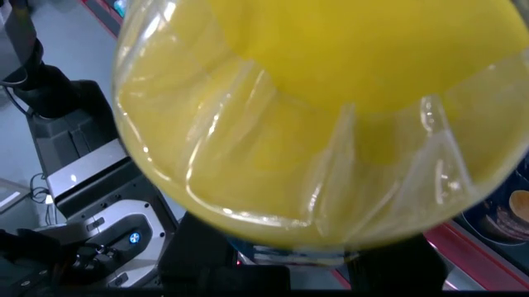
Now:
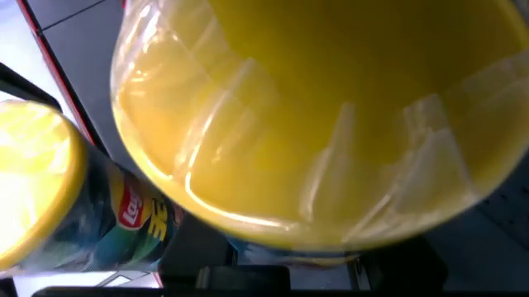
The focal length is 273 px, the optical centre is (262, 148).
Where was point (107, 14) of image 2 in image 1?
out of view
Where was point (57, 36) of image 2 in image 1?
out of view
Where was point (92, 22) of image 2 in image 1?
out of view
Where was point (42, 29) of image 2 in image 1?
out of view
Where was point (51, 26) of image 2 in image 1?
out of view
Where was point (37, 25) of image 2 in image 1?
out of view
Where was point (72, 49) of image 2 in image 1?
out of view
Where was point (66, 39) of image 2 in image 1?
out of view
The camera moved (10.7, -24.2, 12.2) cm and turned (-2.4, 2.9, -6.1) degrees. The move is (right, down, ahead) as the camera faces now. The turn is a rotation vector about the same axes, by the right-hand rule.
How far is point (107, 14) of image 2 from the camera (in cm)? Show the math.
Match in image 1: out of view, so can't triangulate
Depth by eye ≈ 47.0 cm
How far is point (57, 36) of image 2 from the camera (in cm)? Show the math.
Match in image 1: out of view, so can't triangulate
Depth by eye ≈ 45.1 cm
